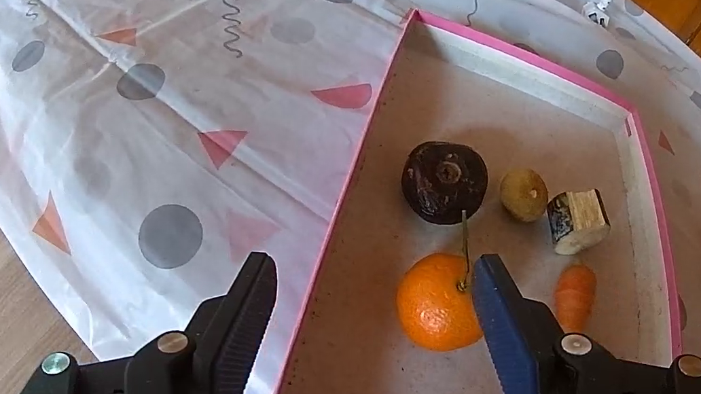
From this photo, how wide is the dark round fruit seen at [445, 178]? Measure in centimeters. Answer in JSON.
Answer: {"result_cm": 4.1}
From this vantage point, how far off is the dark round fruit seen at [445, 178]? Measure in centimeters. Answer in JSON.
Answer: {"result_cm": 19.3}
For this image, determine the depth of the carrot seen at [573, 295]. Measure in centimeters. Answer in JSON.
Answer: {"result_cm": 17.8}
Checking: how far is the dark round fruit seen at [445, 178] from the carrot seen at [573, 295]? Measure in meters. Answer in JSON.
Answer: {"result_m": 0.087}
